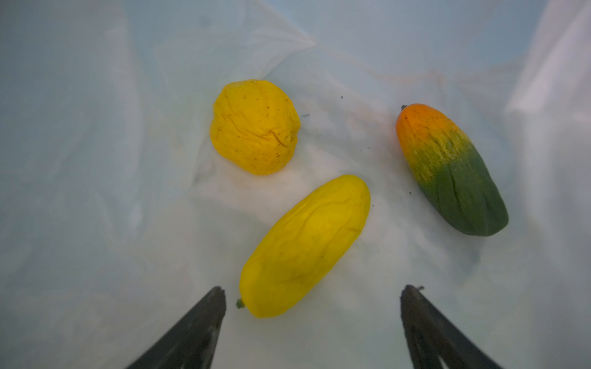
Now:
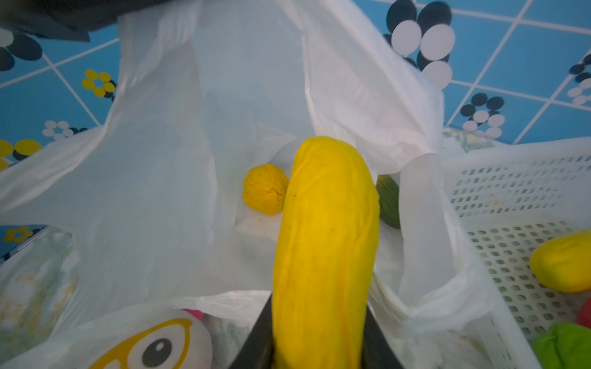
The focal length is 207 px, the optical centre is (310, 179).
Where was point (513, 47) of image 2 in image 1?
out of view
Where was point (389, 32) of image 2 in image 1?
out of view
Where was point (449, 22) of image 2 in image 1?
out of view
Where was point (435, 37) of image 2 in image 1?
out of view
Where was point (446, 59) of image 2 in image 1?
out of view
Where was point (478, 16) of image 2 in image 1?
out of view
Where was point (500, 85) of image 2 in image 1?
out of view
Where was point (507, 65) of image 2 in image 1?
out of view
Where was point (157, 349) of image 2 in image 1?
out of view
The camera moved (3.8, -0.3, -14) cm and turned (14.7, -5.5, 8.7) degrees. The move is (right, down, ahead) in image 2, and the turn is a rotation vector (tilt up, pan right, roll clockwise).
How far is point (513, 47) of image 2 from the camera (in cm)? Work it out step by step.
Same point in image 1: out of view, so can't triangulate
Depth by eye ≈ 32.5 cm
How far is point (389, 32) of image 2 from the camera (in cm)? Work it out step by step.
Same point in image 1: out of view, so can't triangulate
Depth by eye ≈ 40.9 cm
